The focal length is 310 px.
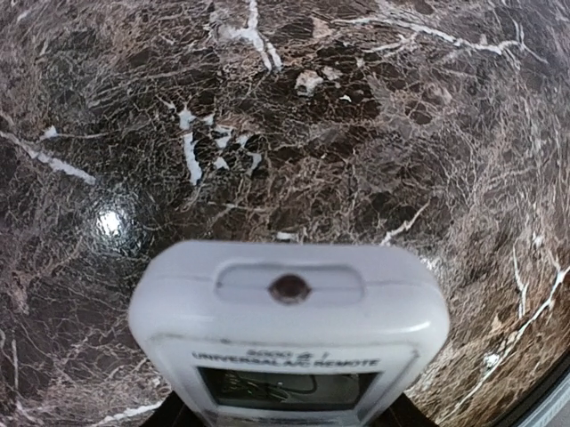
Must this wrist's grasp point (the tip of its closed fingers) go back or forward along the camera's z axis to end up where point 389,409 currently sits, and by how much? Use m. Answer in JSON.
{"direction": "back", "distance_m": 0.033}

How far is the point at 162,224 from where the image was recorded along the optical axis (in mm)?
145

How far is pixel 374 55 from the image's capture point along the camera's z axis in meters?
0.157

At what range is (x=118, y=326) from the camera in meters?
0.144

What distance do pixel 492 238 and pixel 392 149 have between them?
10.5cm

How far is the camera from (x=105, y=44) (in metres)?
0.132

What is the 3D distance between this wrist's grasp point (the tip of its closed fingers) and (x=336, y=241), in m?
0.083

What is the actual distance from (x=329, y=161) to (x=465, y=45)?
0.144 meters

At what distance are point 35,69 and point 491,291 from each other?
1.102 ft

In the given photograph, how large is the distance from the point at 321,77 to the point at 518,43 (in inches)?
7.98

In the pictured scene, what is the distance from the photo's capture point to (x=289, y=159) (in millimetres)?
153

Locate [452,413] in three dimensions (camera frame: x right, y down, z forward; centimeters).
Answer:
(14.6, 16.5, 18.7)

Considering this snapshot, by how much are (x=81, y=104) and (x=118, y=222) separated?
0.223 ft

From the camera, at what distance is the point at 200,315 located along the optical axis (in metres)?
0.039

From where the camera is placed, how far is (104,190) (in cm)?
13.9

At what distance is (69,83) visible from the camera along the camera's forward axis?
0.131m

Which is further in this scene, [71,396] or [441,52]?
[441,52]

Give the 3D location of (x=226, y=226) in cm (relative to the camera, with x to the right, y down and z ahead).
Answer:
(-2.5, 0.6, 15.0)

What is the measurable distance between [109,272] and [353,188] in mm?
136

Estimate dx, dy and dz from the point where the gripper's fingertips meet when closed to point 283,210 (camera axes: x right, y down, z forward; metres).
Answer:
(0.001, -0.056, 0.062)

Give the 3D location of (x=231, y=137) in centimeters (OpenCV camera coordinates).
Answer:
(-2.3, -3.8, 14.7)

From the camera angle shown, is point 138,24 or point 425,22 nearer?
point 138,24

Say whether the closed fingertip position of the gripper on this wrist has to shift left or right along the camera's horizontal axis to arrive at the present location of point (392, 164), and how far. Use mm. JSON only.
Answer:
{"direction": "right", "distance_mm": 62}

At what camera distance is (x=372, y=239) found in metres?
0.163

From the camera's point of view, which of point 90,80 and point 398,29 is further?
point 398,29
